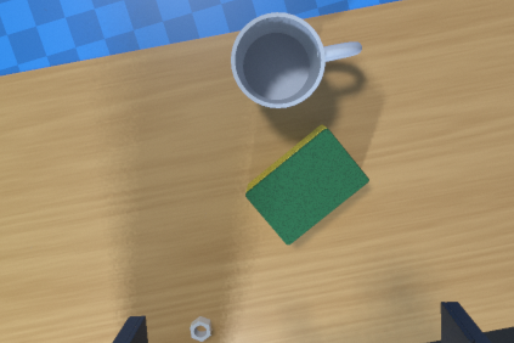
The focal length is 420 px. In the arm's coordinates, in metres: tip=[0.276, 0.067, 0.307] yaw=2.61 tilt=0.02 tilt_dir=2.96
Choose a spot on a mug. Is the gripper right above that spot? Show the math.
Mug: pixel (282, 60)
Where the gripper would land: (280, 184)
Gap right in the image: about 0.008 m
Gap up in the image: about 0.111 m
Image right, in the arm's axes = (cos(yaw), sin(yaw)) = (cos(2.61), sin(2.61)) = (-0.862, 0.507)
Image up, in the arm's axes = (-sin(yaw), cos(yaw)) = (-0.507, -0.862)
Move = gap right * image right + gap up * image up = 0.008 * (-0.862, 0.507) + 0.111 * (-0.507, -0.862) = (-0.063, -0.092) m
Goal = tip + move = (0.276, 0.067) + (-0.063, -0.092) = (0.213, -0.025) m
Distance to move = sqrt((-0.063)^2 + (-0.092)^2) = 0.112 m
Lined up (within 0.02 m)? 0.112 >= 0.02, so no
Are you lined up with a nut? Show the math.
Nut: pixel (198, 333)
Where the gripper would land: (280, 184)
Gap right in the image: about -0.090 m
Gap up in the image: about -0.160 m
Image right, in the arm's axes = (cos(yaw), sin(yaw)) = (cos(2.61), sin(2.61)) = (-0.862, 0.507)
Image up, in the arm's axes = (-sin(yaw), cos(yaw)) = (-0.507, -0.862)
Move = gap right * image right + gap up * image up = -0.090 * (-0.862, 0.507) + (-0.160) * (-0.507, -0.862) = (0.159, 0.092) m
Goal = tip + move = (0.276, 0.067) + (0.159, 0.092) = (0.435, 0.159) m
Distance to move = sqrt(0.159^2 + 0.092^2) = 0.184 m
Lined up (within 0.02 m)? 0.184 >= 0.02, so no
